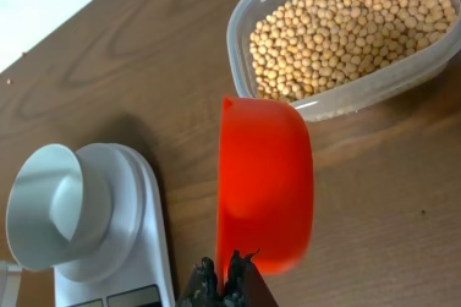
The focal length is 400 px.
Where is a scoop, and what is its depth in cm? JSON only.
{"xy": [265, 174], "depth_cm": 11.2}
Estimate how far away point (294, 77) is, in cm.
29.4
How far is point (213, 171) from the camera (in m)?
0.377
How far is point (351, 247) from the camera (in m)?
0.293
